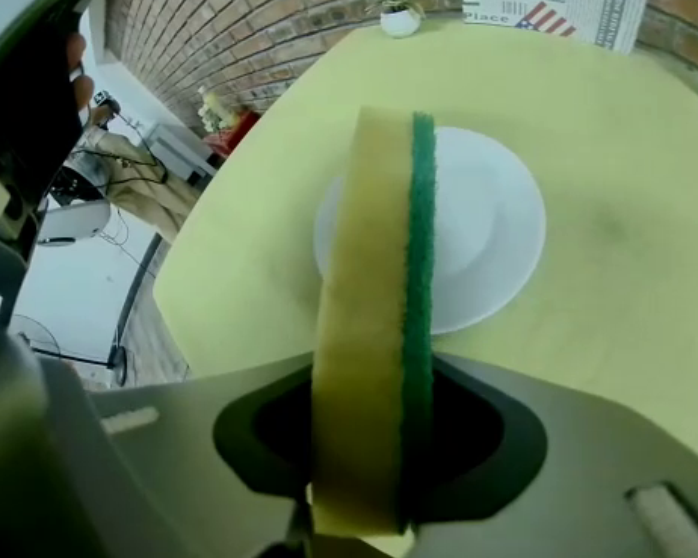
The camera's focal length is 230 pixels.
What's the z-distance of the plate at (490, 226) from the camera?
0.121 metres
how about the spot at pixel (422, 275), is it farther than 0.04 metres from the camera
yes
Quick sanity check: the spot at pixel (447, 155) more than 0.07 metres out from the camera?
yes
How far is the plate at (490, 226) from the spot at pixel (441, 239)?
0.032 metres
